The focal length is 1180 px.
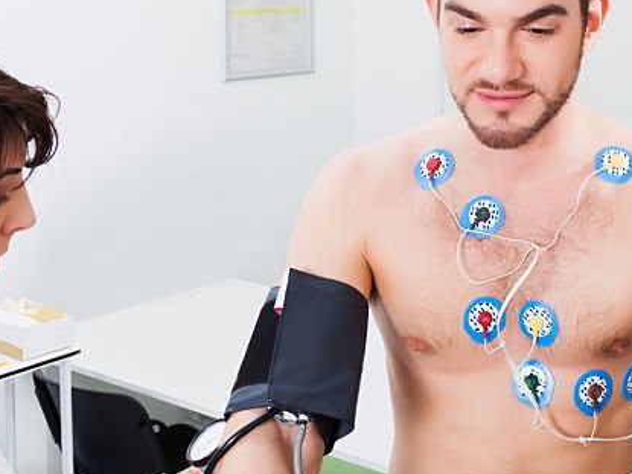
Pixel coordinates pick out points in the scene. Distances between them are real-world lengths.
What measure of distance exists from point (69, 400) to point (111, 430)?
208mm

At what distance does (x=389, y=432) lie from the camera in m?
2.73

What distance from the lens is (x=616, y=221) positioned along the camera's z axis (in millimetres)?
1421

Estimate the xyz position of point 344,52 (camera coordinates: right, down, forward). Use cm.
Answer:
(12, -74, 478)

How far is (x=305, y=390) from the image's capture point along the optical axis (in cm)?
129

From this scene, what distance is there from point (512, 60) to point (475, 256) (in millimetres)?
263

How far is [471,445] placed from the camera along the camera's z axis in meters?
1.49

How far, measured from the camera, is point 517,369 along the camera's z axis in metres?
1.45

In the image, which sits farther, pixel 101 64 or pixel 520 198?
pixel 101 64

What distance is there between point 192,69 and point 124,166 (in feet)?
1.44

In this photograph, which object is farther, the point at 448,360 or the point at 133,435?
the point at 133,435

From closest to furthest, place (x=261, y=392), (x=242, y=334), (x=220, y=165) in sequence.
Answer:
(x=261, y=392), (x=242, y=334), (x=220, y=165)

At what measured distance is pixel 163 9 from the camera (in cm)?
408

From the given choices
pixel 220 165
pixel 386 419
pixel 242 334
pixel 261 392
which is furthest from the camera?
pixel 220 165

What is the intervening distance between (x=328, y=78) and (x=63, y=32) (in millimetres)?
1227

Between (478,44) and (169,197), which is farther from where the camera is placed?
(169,197)

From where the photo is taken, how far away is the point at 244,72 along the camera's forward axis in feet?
14.3

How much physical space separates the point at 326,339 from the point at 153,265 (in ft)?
9.49

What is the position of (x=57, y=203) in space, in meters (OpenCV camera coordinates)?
(-0.80, -0.10, 3.83)

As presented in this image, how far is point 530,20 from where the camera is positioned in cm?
132

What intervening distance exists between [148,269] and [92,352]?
687mm

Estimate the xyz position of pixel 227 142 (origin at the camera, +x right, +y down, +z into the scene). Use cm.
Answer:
(-31, -34, 435)

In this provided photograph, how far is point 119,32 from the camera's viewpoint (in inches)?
156
